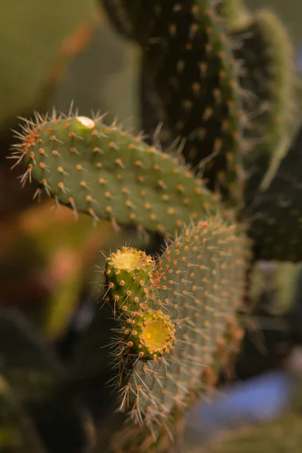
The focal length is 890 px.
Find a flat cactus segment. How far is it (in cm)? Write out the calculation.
Pixel: (194, 320)
Opposite edges: (155, 429), (224, 222)
Span in pixels = sqrt((224 - 155)^2 + (429 - 222)^2) = 218 px
Real span ≈ 15.5 cm
Depth = focal length * real span / span in pixels = 890 * 15.5 / 218 = 63.3 cm
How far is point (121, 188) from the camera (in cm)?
65.6
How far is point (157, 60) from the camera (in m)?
0.726
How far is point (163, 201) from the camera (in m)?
0.683
